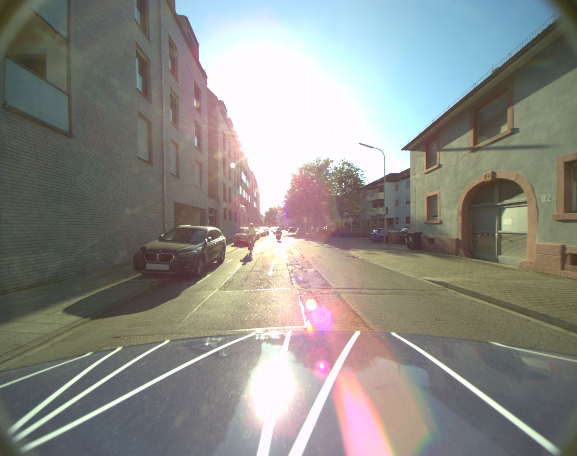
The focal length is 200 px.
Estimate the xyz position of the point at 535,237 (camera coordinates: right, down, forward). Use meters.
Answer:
(7.43, 0.22, 6.11)

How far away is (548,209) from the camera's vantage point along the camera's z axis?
5.77 meters

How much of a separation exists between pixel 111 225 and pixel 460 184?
14378 mm

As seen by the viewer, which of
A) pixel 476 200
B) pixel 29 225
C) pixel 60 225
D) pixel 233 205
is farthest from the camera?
pixel 233 205

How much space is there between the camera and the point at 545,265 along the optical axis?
5.81m

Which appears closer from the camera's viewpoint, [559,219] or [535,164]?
[559,219]

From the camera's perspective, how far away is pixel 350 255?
1188 cm

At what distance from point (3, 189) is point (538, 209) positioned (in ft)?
45.0

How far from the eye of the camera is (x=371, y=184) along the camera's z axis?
4044 cm

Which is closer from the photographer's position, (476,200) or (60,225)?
(60,225)

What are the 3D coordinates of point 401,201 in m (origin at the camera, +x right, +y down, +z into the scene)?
(19.65, -4.95, 35.45)

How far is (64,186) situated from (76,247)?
176 cm

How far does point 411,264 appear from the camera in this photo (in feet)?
28.3

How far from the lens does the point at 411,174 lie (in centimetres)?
1353

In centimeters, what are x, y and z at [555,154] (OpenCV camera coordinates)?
(737, -209, 562)

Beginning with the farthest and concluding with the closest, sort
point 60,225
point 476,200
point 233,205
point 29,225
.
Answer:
point 233,205 > point 476,200 > point 60,225 > point 29,225

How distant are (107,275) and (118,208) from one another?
2.50 m

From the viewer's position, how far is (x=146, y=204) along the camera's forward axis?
30.2 feet

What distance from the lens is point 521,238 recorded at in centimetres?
688

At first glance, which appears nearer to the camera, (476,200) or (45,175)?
(45,175)

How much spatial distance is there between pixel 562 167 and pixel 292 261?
9.11 m

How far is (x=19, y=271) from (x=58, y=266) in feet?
2.73

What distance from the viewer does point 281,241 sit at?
78.5 ft
